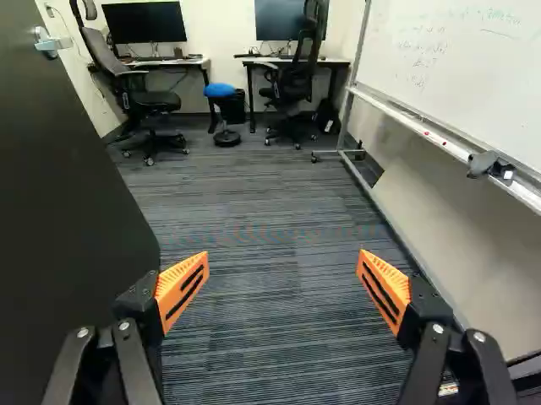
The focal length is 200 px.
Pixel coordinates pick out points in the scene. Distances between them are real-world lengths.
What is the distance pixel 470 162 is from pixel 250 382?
3.719ft

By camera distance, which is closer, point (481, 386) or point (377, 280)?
point (481, 386)

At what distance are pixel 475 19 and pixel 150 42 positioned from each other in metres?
2.94

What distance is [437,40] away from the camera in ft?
2.79

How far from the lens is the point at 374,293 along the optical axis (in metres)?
0.15

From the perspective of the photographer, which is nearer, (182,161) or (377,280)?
(377,280)

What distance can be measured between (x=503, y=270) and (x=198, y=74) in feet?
11.11

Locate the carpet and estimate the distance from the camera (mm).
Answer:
[279, 312], 948 mm

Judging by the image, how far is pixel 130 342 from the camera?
96 mm

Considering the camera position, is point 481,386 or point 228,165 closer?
point 481,386

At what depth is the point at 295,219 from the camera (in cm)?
141.3

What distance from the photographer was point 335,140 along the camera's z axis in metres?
2.48

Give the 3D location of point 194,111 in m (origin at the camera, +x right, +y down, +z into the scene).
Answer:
(-1.229, -1.477, 2.954)

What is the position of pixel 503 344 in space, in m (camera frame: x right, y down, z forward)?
(0.860, 0.509, 0.726)

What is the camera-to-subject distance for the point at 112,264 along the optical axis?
0.69 m

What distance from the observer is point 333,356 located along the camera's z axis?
0.83m

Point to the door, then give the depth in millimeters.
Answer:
[67,211], 535 millimeters

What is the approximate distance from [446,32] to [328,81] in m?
2.22

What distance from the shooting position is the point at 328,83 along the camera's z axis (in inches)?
109.25
